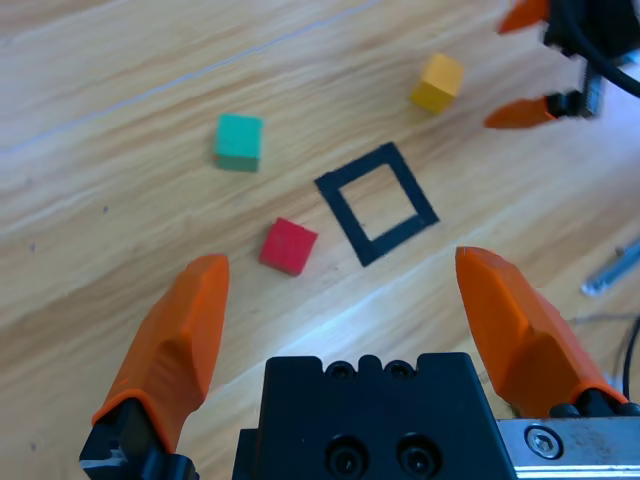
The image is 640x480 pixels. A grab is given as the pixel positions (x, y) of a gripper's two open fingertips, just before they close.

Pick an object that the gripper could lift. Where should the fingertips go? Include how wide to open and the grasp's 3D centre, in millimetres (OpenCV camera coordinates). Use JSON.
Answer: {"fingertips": [[207, 145], [271, 152]], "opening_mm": 62, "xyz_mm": [-78, -92, 385]}

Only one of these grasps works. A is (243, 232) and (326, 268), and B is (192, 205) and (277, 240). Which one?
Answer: A

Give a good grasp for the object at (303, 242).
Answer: [[256, 237], [315, 263]]

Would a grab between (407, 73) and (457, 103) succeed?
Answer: Yes

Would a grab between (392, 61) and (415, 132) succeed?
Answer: No

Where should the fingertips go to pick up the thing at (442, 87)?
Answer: [[408, 76], [455, 101]]

